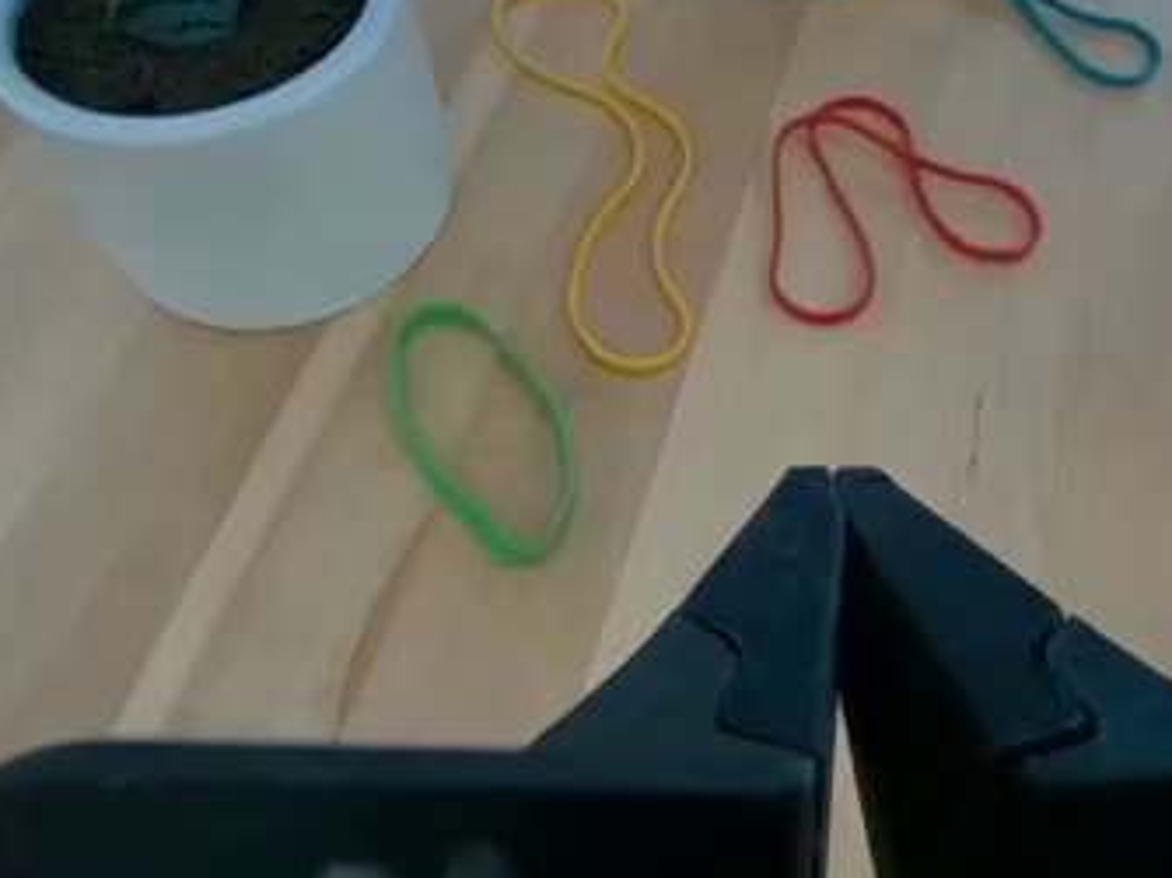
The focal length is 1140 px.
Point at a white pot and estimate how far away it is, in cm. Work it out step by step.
Location: (267, 204)
Edges: (61, 173), (422, 49)
Size in the image = √((422 − 61)² + (173 − 49)²) = 382 px
True size ≈ 8.4 cm
Distance = focal length × true size / size in the image = 1140 × 8.4 / 382 = 25.1 cm
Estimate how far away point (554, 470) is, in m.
0.27
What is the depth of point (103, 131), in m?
0.23
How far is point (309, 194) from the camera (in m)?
0.26
